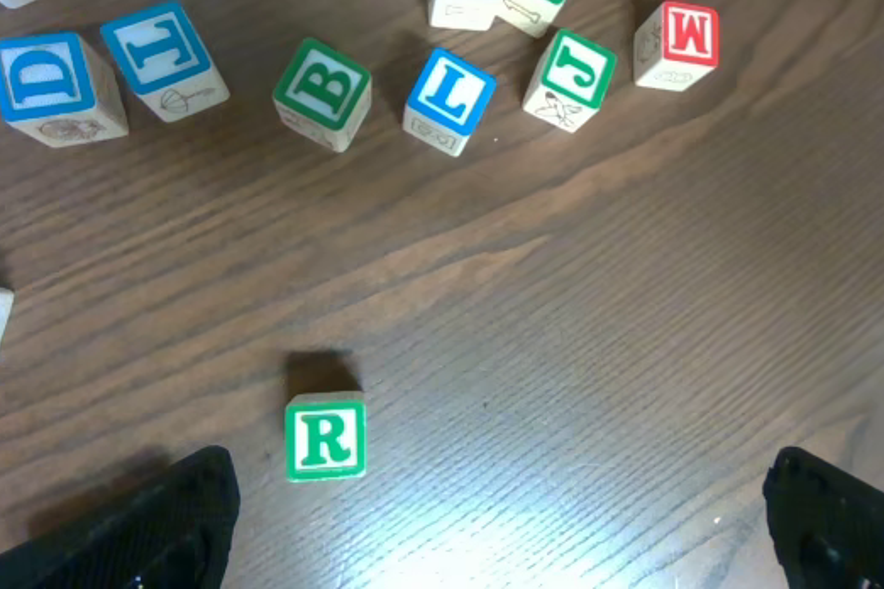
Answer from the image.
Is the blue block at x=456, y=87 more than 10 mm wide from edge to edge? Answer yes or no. Yes
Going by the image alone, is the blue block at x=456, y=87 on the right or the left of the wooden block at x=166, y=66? right
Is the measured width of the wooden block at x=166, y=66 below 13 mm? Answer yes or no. No
